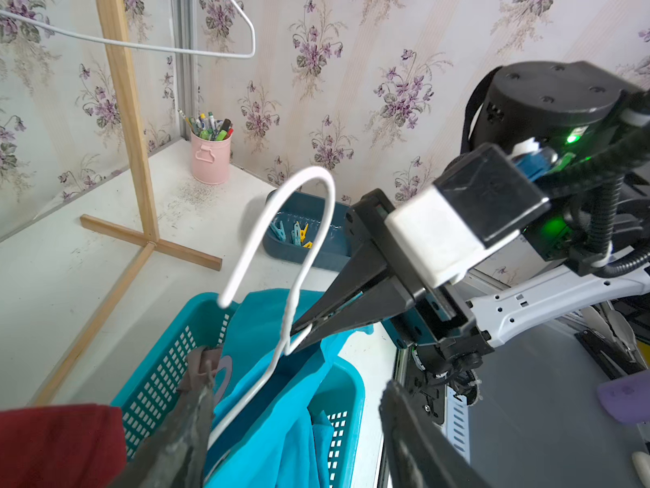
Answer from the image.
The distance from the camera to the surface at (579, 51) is 48.6 cm.
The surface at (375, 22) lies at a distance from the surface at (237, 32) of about 31.2 cm.
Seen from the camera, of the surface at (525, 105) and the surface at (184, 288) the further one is the surface at (184, 288).
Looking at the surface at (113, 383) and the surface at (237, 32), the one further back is the surface at (237, 32).
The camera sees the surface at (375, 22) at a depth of 53.2 cm.
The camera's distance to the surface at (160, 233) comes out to 52.8 cm.
